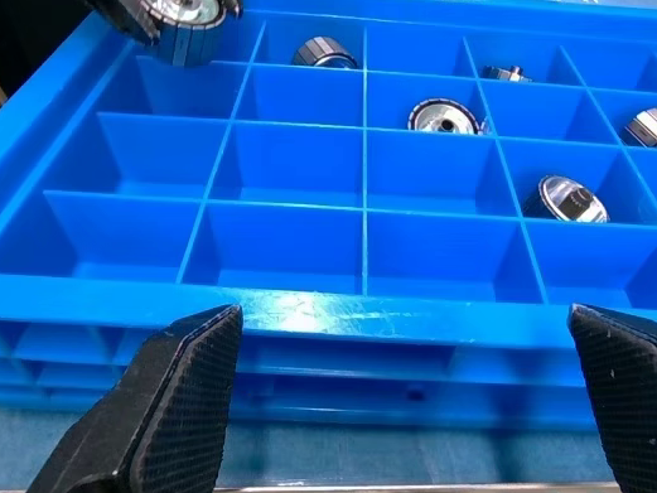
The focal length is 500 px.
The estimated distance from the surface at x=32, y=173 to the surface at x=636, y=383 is 19 cm.
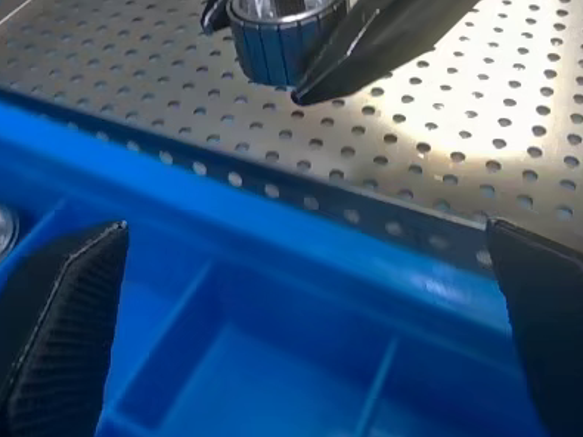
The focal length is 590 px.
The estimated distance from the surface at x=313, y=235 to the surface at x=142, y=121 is 16 cm.
